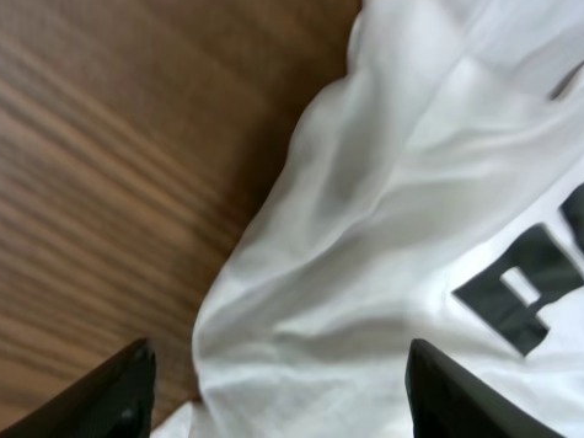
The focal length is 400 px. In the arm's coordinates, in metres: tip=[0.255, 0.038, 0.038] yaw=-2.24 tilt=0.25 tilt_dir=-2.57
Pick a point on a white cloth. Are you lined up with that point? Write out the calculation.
White cloth: pixel (440, 160)
Spot straight below the gripper: (246, 240)
Offset right in the picture ≈ 0.072 m
Offset up in the picture ≈ 0.023 m
Picture right, in the arm's axes = (cos(yaw), sin(yaw)) = (cos(-2.24), sin(-2.24)) = (-0.620, -0.784)
Picture up, in the arm's axes = (-sin(yaw), cos(yaw)) = (0.784, -0.620)
Move = offset right × picture right + offset up × picture up = 0.072 × (-0.620, -0.784) + 0.023 × (0.784, -0.620) = (-0.027, -0.071) m
Goal = tip + move = (0.255, 0.038) + (-0.027, -0.071) = (0.228, -0.033) m
Distance to move = √((-0.027)² + (-0.071)²) = 0.076 m
Lined up (within 0.02 m)? 0.076 ≥ 0.02, so no
